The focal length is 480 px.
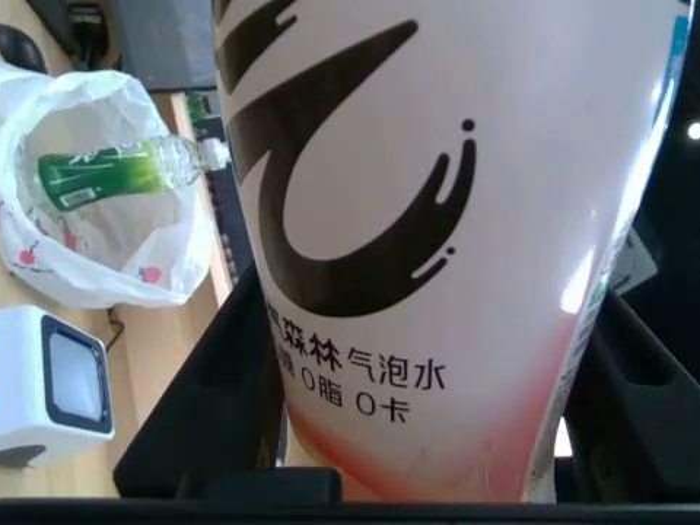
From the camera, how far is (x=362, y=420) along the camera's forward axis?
0.248ft

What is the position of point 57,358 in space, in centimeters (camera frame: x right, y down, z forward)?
(-22.0, 7.2, 37.3)

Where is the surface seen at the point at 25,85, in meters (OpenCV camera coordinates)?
(-0.316, -0.173, 0.483)

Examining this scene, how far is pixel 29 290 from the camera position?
49.0cm

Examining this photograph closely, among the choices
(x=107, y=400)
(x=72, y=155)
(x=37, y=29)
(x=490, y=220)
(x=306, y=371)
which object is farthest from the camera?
(x=37, y=29)

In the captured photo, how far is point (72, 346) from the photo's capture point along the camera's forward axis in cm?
39.7

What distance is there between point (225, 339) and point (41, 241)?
1.488 feet

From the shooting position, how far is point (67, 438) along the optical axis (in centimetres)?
36.9

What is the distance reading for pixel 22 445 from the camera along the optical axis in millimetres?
346

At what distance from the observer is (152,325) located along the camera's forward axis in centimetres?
77.5

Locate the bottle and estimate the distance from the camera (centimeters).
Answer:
[426,250], 5.9 centimeters

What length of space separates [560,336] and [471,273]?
1.9 cm

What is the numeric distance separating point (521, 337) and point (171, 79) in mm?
882

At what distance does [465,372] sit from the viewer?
0.221 feet

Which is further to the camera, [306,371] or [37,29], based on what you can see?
[37,29]

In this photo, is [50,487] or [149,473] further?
[50,487]

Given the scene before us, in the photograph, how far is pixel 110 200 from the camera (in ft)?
2.181

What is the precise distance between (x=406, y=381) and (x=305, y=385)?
0.73 inches
